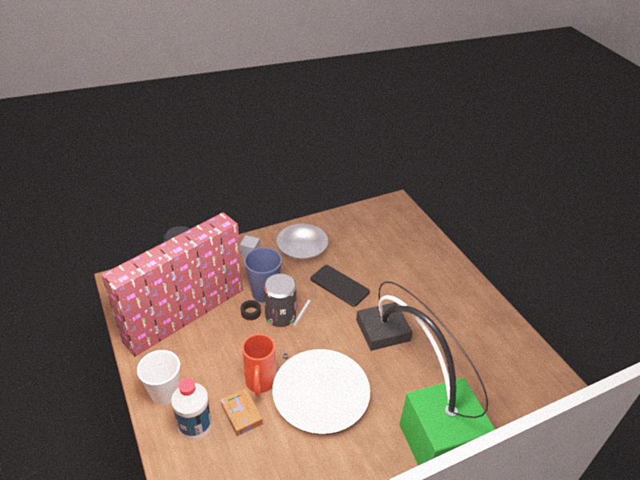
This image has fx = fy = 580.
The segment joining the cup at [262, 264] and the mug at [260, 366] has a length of 32 centimeters.
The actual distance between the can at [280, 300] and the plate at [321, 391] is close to 22 centimeters.
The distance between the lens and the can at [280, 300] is 128 centimeters.
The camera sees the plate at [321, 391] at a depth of 121 centimeters.
